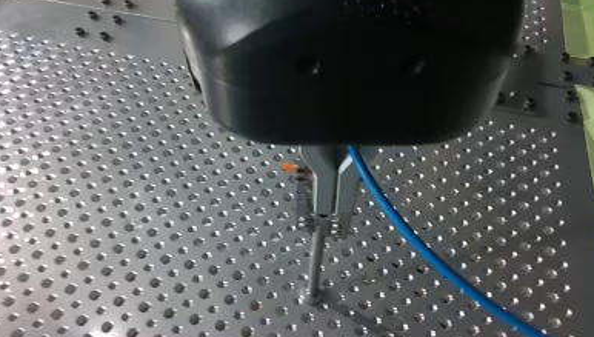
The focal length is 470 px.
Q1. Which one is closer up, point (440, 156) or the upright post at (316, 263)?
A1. The upright post at (316, 263).

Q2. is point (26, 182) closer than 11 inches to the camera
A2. No.

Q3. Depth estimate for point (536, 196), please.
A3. ~41.2 centimeters.

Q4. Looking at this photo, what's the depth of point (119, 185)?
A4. ~41.2 centimeters.

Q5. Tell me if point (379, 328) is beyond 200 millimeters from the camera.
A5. Yes.

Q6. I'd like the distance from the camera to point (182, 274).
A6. ~36.5 centimeters.

